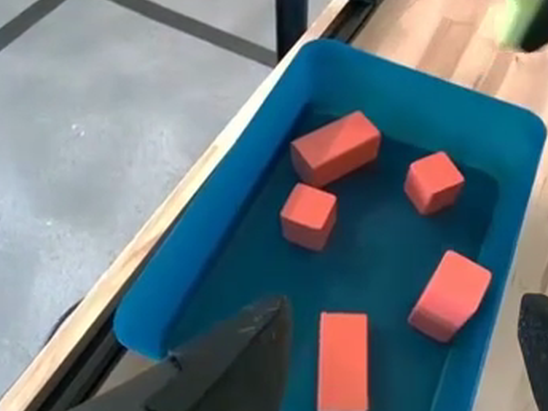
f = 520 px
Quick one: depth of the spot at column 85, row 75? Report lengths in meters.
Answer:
The z-distance from the camera to the spot at column 85, row 75 is 1.683m.
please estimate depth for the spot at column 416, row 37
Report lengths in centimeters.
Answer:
In this image, the depth of the spot at column 416, row 37 is roughly 47.9cm.
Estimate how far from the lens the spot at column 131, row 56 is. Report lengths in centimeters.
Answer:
From where the picture was taken, the spot at column 131, row 56 is about 172.5cm away.
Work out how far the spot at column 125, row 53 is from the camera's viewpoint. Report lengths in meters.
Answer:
Along the camera's viewing axis, the spot at column 125, row 53 is 1.731m out.
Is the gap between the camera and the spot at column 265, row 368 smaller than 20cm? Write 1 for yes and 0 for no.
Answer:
1
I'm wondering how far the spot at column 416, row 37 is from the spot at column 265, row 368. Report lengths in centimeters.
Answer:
The segment joining the spot at column 265, row 368 and the spot at column 416, row 37 has a length of 45.5cm.
